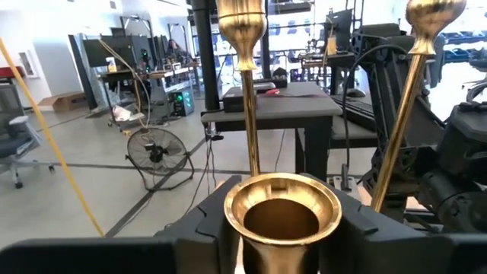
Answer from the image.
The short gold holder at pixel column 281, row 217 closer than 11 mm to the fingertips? no
